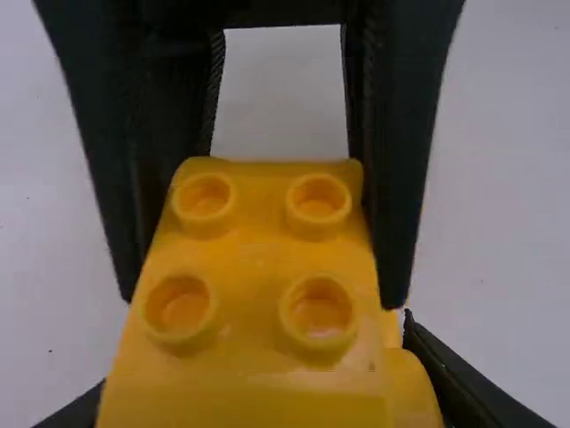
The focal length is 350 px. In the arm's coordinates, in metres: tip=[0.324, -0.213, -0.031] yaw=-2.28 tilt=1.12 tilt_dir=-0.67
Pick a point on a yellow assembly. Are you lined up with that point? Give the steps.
Yellow assembly: at (258, 327)
Where the gripper would land if it went straight down: (294, 343)
Gap right in the picture ≈ -0.001 m
Gap up in the picture ≈ -0.014 m (measured parallel to the ground, though from here the point appears above the landing spot)
Picture right, in the arm's axes = (cos(yaw), sin(yaw)) = (cos(-2.28), sin(-2.28)) = (-0.651, -0.759)
Picture up, in the arm's axes = (-sin(yaw), cos(yaw)) = (0.759, -0.651)
Move = gap right × picture right + gap up × picture up = -0.001 × (-0.651, -0.759) + (-0.014) × (0.759, -0.651) = (-0.010, 0.010) m
New position = tip + move = (0.324, -0.213) + (-0.010, 0.010) = (0.314, -0.203) m
Length of the move = √((-0.010)² + 0.010²) = 0.014 m
Lined up (within 0.02 m)? 0.014 < 0.02, so yes
